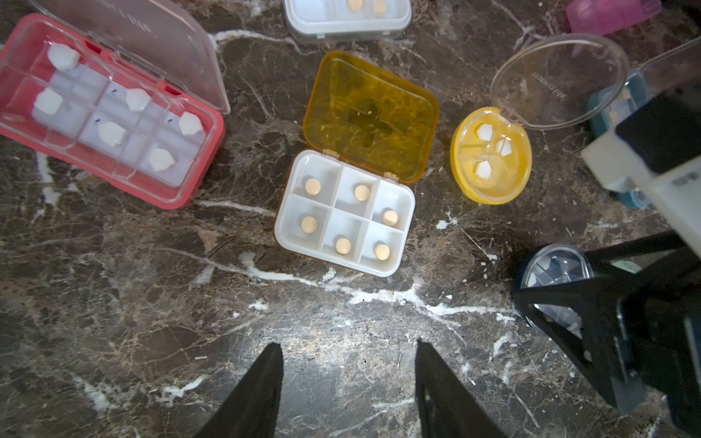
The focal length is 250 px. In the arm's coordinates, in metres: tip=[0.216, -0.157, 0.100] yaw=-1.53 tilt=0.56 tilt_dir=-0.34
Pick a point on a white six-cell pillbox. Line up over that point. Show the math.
White six-cell pillbox: at (345, 216)
Spot straight below the gripper: (319, 296)
Gap right in the picture ≈ 0.018 m
Gap up in the picture ≈ 0.056 m
Picture right, in the arm's axes = (cos(yaw), sin(yaw)) = (cos(-1.53), sin(-1.53)) = (0.041, -0.999)
Picture up, in the arm's axes = (-sin(yaw), cos(yaw)) = (0.999, 0.041)
Move = gap right * picture right + gap up * picture up = 0.018 * (0.041, -0.999) + 0.056 * (0.999, 0.041) = (0.057, -0.016) m
Target = tip + move = (0.216, -0.157) + (0.057, -0.016) = (0.273, -0.173) m
Distance to move = sqrt(0.057^2 + (-0.016)^2) = 0.059 m
Lined up before moving (within 0.02 m)? 0.059 >= 0.02, so no
